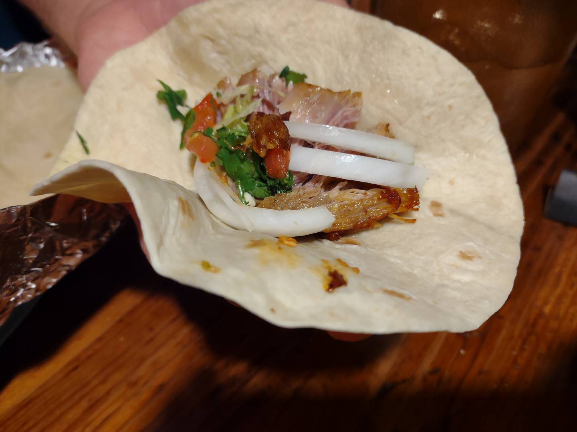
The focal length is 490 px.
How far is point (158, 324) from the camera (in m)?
0.196
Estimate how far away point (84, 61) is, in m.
0.238
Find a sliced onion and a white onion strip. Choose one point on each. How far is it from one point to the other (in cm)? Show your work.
Sliced onion: pixel (356, 167), depth ≈ 17.0 cm
White onion strip: pixel (257, 213), depth ≈ 16.3 cm
Offset in the image plane ≈ 3.8 cm
Depth offset = 17.0 − 16.3 = 0.7 cm
Distance = √(offset in the image plane² + depth offset²) = √(3.8² + 0.7²) = 3.9 cm
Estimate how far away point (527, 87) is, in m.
0.237
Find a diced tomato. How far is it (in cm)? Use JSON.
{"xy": [204, 114], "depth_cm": 19.0}
